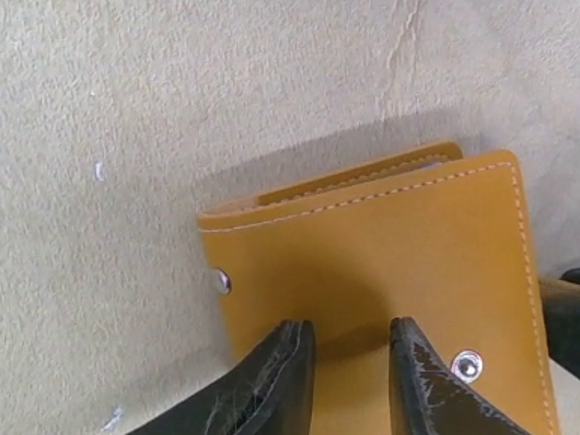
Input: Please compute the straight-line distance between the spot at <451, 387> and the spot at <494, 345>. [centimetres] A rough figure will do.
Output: 7
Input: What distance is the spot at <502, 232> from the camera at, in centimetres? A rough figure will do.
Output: 16
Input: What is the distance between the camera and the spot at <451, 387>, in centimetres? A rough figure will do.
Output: 10
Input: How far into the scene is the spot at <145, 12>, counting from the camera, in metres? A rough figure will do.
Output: 0.14
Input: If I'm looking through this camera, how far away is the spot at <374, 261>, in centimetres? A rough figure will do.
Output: 15
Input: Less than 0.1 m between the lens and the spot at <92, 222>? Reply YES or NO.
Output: NO
